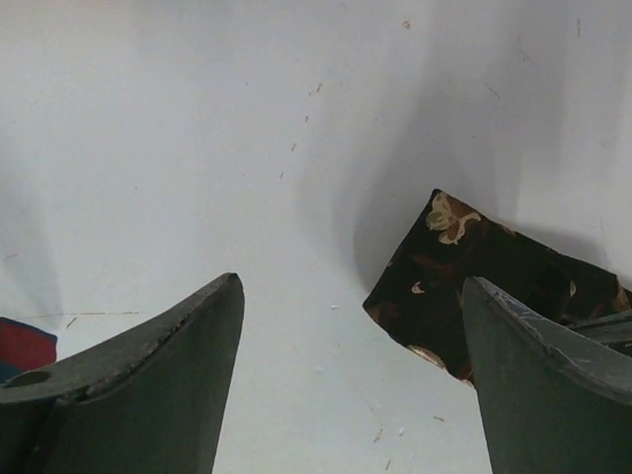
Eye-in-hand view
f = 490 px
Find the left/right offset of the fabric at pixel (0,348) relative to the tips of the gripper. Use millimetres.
131 mm to the left
